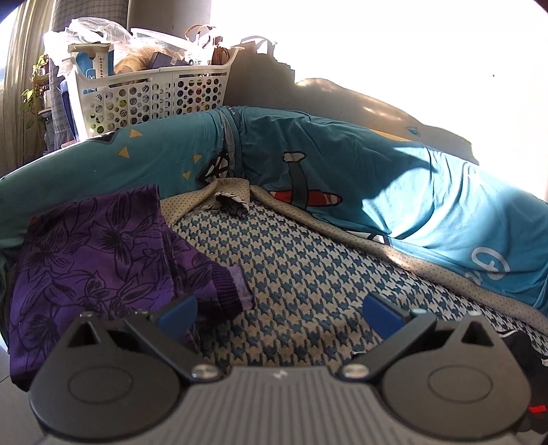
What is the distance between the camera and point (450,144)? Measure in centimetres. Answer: 36.9 centimetres
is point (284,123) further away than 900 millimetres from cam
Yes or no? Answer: no
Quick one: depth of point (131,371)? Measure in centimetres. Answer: 5.3 centimetres
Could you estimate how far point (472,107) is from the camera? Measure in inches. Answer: 12.3 inches
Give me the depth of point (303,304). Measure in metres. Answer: 0.305 metres
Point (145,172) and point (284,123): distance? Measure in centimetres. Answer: 28.2 centimetres
